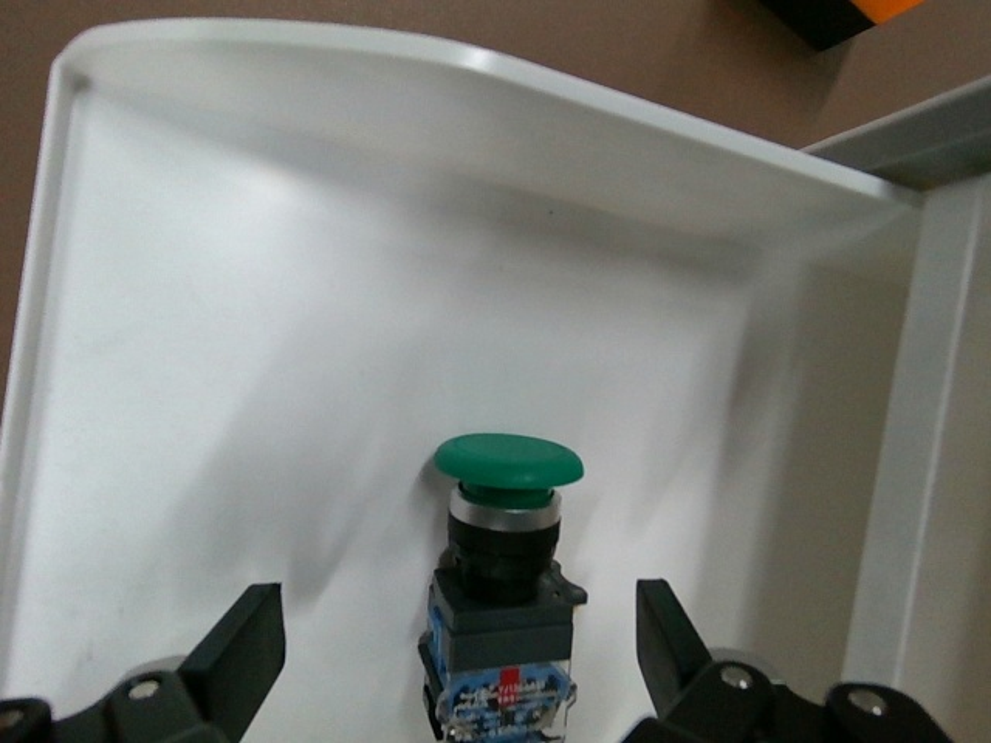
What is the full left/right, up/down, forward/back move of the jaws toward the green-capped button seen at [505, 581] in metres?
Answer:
right 0.012 m, then up 0.006 m, then back 0.006 m
